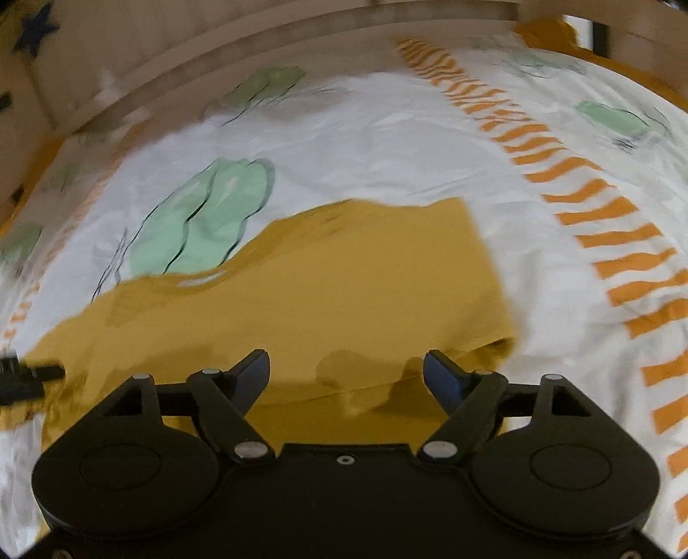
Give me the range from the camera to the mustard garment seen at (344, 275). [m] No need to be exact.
The depth is 0.22 meters.
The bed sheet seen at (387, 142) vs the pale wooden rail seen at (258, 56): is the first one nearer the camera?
yes
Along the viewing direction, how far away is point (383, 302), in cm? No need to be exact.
Close to 20 centimeters.
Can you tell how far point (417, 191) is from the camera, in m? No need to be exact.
Approximately 0.28 meters.
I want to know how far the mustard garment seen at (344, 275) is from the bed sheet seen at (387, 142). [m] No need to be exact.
Just about 0.22 meters.
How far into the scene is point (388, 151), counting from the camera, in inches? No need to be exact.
Estimated at 13 inches.
